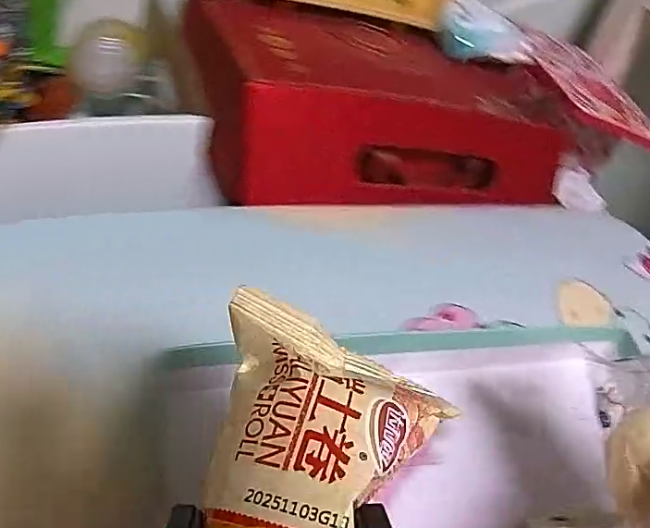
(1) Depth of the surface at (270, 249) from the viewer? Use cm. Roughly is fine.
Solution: ~33 centimetres.
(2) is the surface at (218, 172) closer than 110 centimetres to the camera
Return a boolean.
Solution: True
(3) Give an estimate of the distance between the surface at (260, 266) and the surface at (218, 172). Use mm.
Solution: ~158 millimetres.
